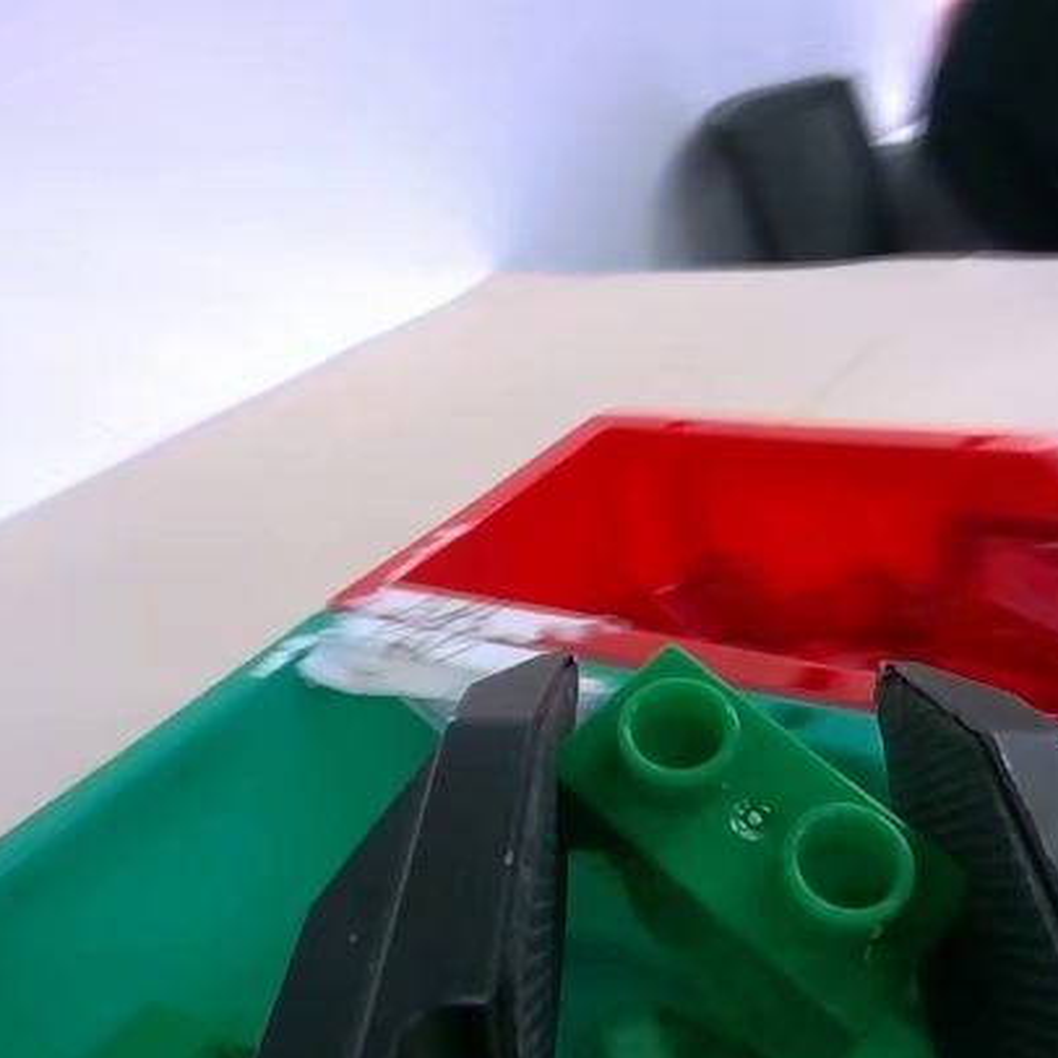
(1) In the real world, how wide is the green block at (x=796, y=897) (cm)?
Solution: 2.0
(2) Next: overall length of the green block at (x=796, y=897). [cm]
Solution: 3.4
